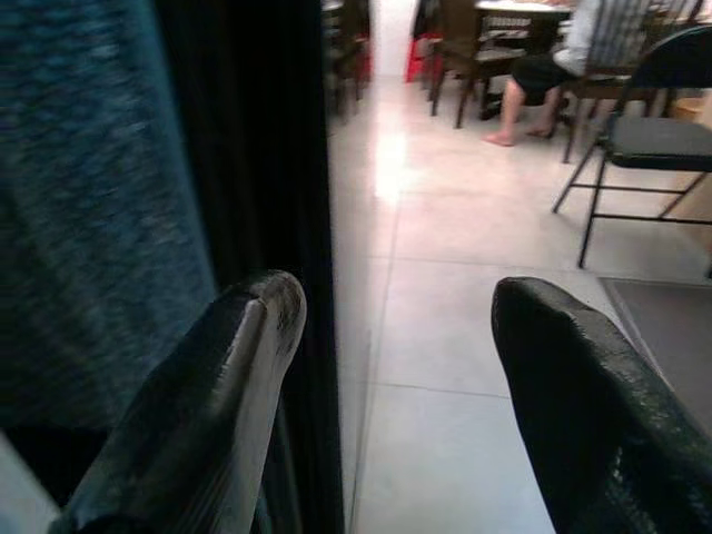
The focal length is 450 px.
If you measured from the camera, how much farther would point (121, 362) be than point (164, 206)?
=> 5.7 cm
What distance is there between point (169, 105) and point (406, 505)?
=> 86.0 cm
Point (125, 283) vs point (169, 105): is the first one nearer the camera?
=> no
Looking at this photo, what's the depth of point (131, 183)?
=> 25.4 cm
Can you measure point (86, 366) to point (131, 183)?
=> 15.4 cm
What's the depth to point (406, 505)?
=> 86.8 cm
Find the depth of point (86, 366).
=> 32.3 cm
